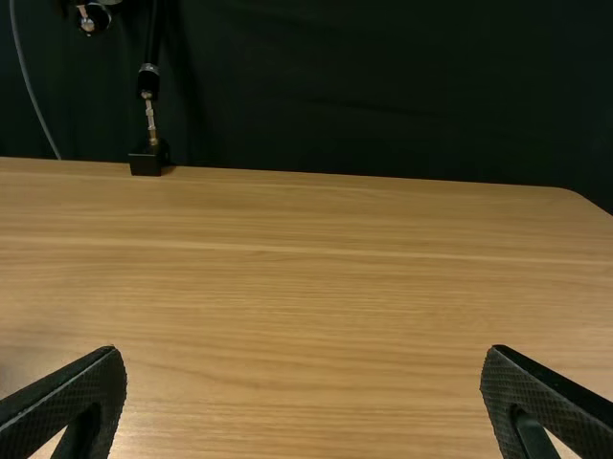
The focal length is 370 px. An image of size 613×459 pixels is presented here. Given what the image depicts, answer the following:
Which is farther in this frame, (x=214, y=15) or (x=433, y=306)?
(x=214, y=15)

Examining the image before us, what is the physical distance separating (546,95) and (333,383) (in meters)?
0.639

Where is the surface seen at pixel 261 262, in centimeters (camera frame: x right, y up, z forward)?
(-4.2, -3.3, 39.7)

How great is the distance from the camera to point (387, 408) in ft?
0.843

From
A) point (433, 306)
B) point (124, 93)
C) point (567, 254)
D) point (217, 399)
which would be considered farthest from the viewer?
point (124, 93)

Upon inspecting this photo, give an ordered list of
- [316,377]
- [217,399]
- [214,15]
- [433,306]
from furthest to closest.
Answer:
[214,15] > [433,306] > [316,377] > [217,399]

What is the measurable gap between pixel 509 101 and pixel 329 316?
545 mm

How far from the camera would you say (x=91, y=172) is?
0.574 meters

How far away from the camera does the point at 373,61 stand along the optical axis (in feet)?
2.026

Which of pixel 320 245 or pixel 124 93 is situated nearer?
pixel 320 245

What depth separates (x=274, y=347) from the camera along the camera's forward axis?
0.298 metres

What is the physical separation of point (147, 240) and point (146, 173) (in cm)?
19.5

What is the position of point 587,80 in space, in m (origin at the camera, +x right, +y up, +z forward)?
(0.483, 0.254, 0.618)

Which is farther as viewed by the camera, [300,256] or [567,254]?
[567,254]

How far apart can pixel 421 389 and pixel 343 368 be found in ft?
0.193

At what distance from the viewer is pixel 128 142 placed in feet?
2.189

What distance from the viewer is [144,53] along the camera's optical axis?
23.68 inches

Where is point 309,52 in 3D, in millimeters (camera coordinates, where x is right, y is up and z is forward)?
(15, 298, 613)

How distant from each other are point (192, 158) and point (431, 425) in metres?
0.604

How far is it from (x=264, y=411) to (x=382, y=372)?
94mm

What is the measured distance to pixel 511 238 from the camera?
0.472 metres

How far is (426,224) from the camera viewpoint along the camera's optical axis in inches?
19.35

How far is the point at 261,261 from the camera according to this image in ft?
1.308
